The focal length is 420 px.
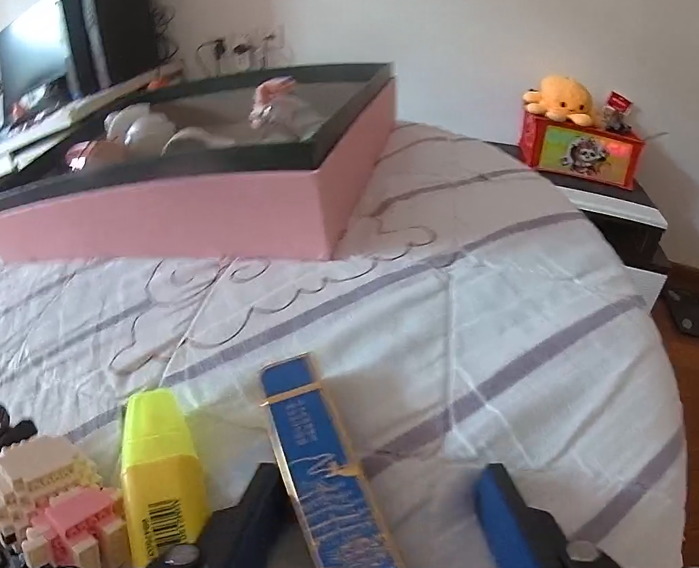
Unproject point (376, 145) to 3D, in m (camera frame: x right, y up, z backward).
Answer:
(0.018, 0.099, -0.287)

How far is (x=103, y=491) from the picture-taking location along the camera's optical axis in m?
0.097

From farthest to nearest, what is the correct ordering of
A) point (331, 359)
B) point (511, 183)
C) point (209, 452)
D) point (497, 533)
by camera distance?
1. point (511, 183)
2. point (331, 359)
3. point (209, 452)
4. point (497, 533)

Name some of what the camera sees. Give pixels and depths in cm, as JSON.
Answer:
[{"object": "yellow highlighter", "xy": [158, 467], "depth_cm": 10.1}, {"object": "red box", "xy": [583, 149], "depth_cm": 97.0}]

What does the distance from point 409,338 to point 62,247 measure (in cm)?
23.4

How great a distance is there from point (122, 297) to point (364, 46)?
3.968ft

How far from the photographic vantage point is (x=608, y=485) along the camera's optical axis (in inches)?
3.89

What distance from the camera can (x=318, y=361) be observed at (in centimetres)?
14.9

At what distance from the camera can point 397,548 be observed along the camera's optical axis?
0.306 feet

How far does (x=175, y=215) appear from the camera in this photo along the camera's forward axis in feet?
0.660

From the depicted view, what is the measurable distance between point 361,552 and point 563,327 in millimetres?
119

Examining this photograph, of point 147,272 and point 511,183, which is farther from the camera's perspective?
point 511,183

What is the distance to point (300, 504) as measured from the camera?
94 mm

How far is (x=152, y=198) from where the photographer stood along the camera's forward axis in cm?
19.8

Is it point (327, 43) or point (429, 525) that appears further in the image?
point (327, 43)

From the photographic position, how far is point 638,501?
3.66 inches

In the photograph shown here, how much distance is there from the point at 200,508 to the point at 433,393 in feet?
0.269

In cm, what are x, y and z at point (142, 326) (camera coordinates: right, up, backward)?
(-9.5, -1.6, -17.6)
